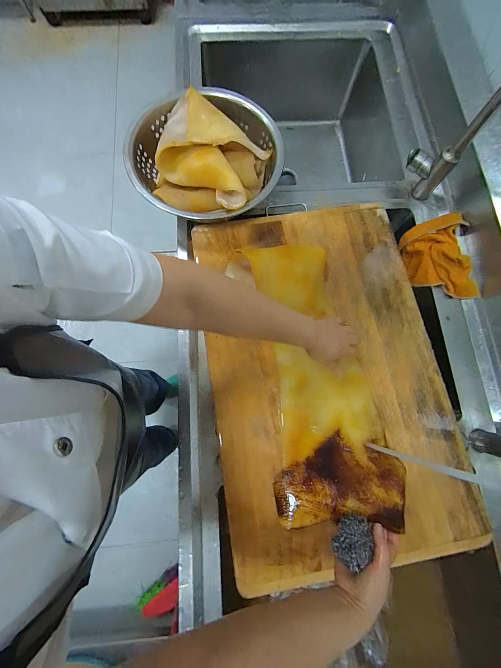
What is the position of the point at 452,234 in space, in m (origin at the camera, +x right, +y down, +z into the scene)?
(0.456, -0.225, 0.569)

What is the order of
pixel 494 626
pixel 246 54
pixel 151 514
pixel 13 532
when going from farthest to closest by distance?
1. pixel 151 514
2. pixel 246 54
3. pixel 494 626
4. pixel 13 532

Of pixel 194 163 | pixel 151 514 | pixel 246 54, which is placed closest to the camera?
pixel 194 163

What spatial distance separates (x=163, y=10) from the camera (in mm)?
1747

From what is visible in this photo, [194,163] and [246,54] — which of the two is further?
[246,54]

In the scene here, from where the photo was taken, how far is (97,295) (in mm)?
214

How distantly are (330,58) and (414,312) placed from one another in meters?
0.875

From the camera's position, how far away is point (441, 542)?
43.1 centimetres

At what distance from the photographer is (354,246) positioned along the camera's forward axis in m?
0.559

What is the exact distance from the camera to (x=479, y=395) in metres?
0.512

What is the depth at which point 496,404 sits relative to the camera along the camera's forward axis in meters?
0.503

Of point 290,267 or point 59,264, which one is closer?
point 59,264

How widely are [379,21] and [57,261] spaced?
1.139 meters

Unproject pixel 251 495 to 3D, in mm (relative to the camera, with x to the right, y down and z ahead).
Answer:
(2, 282, 439)

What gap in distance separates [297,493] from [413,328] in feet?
1.266

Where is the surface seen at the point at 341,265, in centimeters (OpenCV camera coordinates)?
(19.9, -15.0, 55.0)

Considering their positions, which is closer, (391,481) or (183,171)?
(391,481)

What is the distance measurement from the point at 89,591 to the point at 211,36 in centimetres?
205.8

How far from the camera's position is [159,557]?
1.094 m

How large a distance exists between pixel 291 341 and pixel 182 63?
3.335 feet

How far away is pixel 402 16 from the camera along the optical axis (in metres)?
0.696

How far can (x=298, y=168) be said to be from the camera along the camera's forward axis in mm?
922

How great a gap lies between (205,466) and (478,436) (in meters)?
0.532
